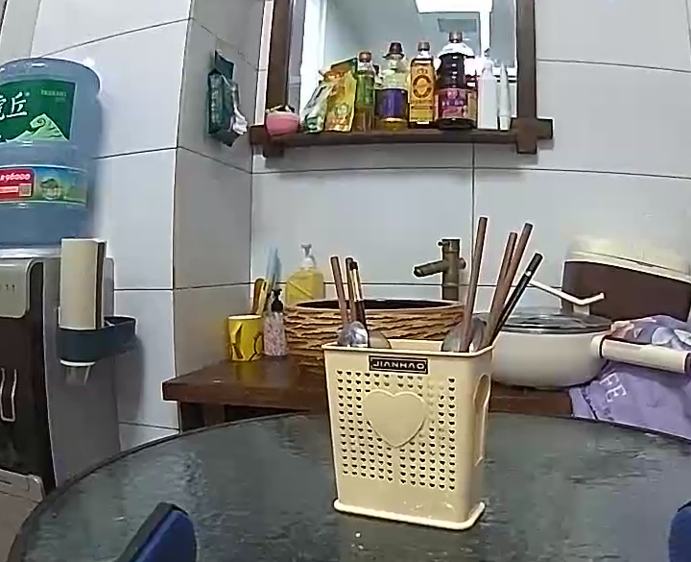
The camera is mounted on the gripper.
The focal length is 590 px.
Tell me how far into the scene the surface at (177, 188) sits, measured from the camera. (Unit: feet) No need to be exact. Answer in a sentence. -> The distance from the camera to the surface at (177, 188) is 4 feet.
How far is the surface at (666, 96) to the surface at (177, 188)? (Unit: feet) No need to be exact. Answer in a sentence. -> From the surface at (666, 96) to the surface at (177, 188) it is 4 feet.
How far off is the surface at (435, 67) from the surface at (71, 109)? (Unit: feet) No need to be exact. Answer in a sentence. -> A string stretched from the surface at (71, 109) to the surface at (435, 67) would measure 3 feet.
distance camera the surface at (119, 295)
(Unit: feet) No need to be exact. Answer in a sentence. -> The surface at (119, 295) lies at roughly 4 feet from the camera.
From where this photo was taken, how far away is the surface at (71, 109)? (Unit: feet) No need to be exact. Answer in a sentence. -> The camera sees the surface at (71, 109) at a depth of 4 feet.
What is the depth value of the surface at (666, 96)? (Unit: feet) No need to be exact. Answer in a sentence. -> From the viewpoint of this photo, the surface at (666, 96) is 4 feet away.
